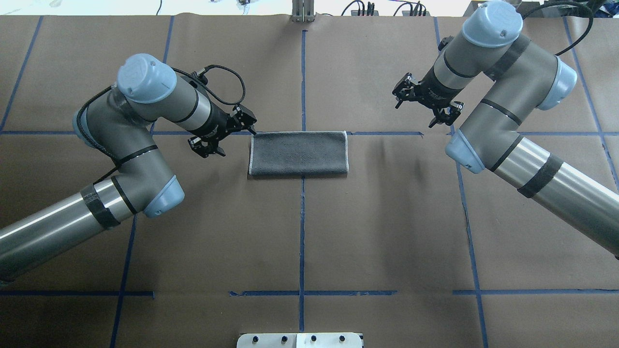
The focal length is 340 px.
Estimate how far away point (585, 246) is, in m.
0.796
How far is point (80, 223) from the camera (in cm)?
52.6
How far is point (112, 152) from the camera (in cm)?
56.3
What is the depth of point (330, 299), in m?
0.749
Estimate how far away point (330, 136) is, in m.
0.888
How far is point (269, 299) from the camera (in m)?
0.752
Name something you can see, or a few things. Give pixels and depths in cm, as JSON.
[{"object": "pink towel with grey back", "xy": [272, 152], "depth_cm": 86.7}, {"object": "white base mounting plate", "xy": [272, 340], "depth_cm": 70.6}, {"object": "aluminium frame post", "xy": [302, 10], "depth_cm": 99.0}]
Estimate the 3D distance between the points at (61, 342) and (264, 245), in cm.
46.2
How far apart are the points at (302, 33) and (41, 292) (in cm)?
93.2
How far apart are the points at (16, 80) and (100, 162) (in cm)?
37.4
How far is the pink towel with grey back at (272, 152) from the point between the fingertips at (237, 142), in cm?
9.5
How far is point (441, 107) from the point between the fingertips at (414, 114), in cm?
9.2
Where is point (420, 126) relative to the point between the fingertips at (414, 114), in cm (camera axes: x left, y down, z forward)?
-4.2, 1.7, 8.6
